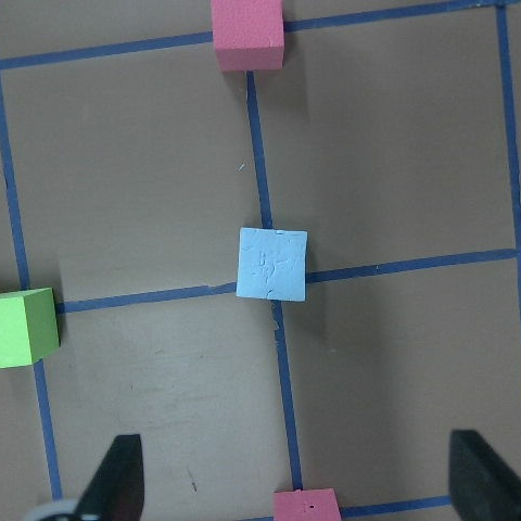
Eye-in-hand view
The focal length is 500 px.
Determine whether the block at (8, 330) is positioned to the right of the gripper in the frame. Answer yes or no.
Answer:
no
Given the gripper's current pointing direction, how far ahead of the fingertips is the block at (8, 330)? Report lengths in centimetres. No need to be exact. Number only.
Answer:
27
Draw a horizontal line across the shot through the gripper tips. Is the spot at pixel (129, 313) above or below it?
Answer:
above
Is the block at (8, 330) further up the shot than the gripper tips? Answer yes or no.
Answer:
yes
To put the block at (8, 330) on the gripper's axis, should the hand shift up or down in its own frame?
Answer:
down
